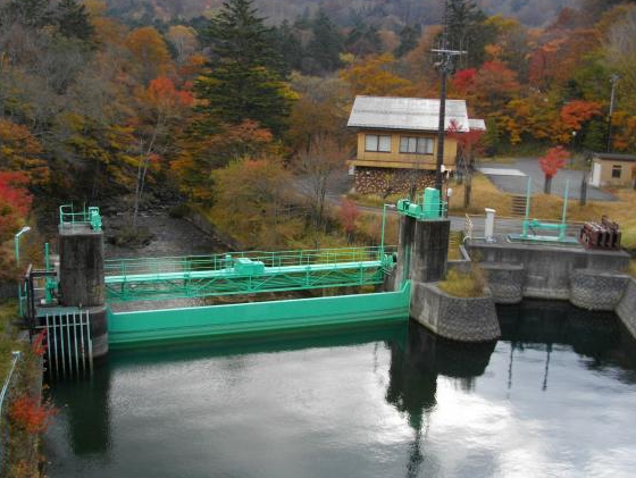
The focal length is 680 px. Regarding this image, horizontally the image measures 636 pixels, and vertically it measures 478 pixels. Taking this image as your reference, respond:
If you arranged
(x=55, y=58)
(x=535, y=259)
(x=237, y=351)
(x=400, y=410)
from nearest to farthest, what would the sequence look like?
(x=400, y=410) < (x=237, y=351) < (x=535, y=259) < (x=55, y=58)

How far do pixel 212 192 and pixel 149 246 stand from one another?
417cm

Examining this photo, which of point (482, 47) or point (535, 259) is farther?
point (482, 47)

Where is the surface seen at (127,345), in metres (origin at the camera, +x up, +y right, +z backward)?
(-3.25, -5.79, -20.62)

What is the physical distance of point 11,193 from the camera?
2266 cm

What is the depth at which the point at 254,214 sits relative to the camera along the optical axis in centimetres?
2917

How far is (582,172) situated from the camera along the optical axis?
38963mm

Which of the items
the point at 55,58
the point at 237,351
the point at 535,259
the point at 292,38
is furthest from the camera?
the point at 292,38

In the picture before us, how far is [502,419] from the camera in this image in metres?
17.3

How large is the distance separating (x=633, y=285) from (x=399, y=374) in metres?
10.2

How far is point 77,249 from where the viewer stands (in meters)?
18.8

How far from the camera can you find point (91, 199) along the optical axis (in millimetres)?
38780

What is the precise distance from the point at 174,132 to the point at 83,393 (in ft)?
74.9

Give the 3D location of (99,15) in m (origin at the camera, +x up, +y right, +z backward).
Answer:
(21.49, -21.00, -64.64)

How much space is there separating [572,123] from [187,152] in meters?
24.0

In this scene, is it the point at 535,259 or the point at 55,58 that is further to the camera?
the point at 55,58

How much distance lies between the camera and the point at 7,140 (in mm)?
28854

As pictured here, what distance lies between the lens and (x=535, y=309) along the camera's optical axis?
25839 mm

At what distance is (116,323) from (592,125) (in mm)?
33007

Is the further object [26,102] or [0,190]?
[26,102]

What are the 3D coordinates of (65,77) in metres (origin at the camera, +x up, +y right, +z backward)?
(9.02, -14.14, -37.67)

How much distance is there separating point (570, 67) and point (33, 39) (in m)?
35.5

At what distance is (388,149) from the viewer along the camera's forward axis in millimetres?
33934
